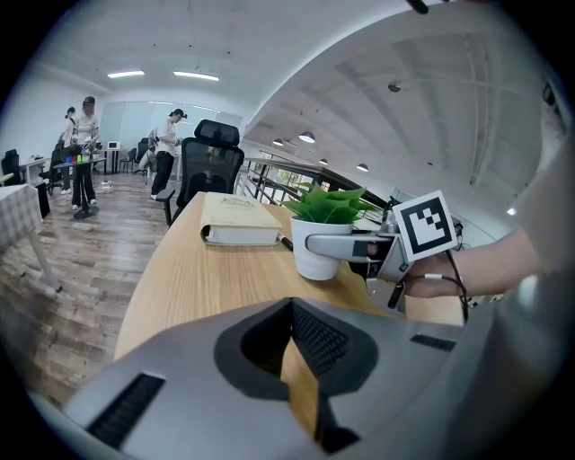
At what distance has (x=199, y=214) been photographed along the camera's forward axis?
0.328 m

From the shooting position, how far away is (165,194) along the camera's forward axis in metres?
0.633

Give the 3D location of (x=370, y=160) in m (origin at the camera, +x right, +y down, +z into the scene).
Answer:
(4.073, -3.549, 5.677)

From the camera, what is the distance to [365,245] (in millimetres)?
152

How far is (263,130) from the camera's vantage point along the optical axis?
596.7 centimetres

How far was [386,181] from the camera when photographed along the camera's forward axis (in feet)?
17.659

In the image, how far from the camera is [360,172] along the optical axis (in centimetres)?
632.2

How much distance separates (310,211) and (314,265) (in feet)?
0.282

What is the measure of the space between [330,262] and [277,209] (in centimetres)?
41.8

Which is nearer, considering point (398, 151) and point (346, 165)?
point (398, 151)

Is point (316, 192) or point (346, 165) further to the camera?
point (346, 165)

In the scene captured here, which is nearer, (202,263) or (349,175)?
(202,263)

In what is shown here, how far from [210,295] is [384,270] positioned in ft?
0.724

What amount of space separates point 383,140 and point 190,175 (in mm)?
6322

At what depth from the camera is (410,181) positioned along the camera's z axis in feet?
14.631

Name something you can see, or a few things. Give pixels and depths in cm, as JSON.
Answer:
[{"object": "black office chair", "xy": [210, 166], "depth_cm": 94.3}, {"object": "small white pot", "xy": [314, 266], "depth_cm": 20.8}]

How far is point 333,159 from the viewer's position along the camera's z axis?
280.86 inches

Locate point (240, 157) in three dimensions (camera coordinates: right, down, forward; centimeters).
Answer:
(-42.1, -64.8, 106.2)
